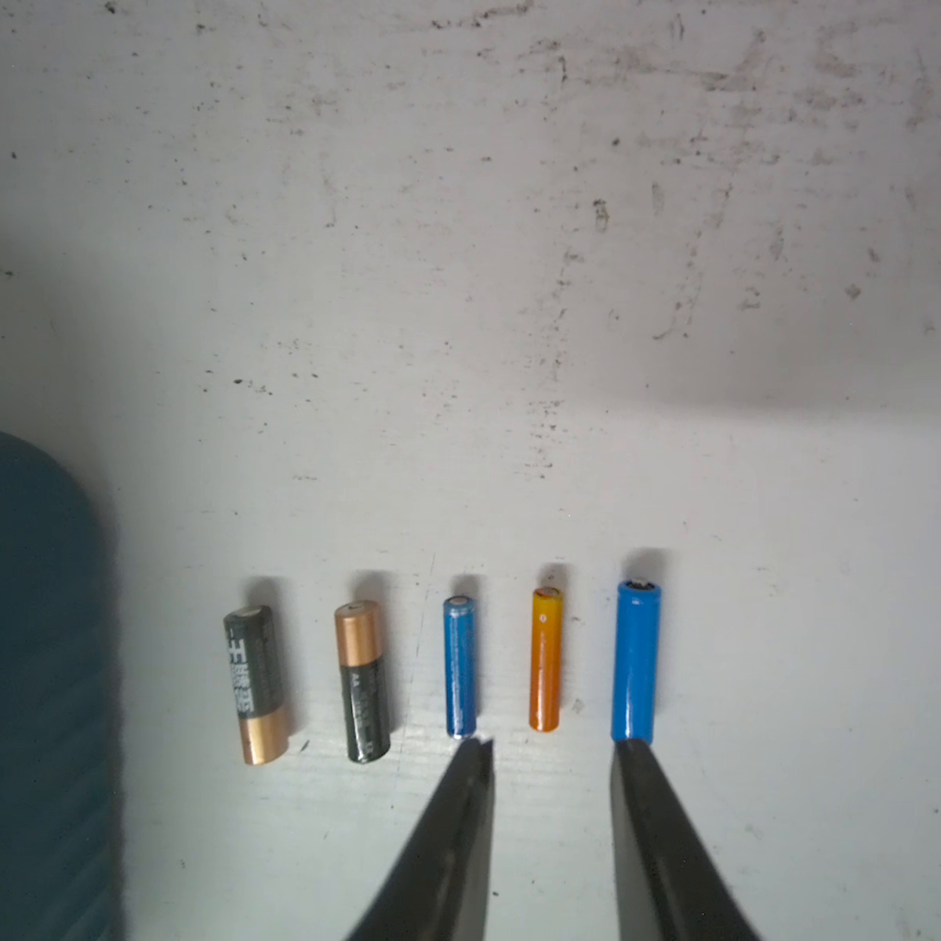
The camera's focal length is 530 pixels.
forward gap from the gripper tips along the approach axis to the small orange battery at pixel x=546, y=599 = 72 millimeters
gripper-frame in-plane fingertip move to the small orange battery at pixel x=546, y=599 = right: 1 millimeter; down: 23 millimeters
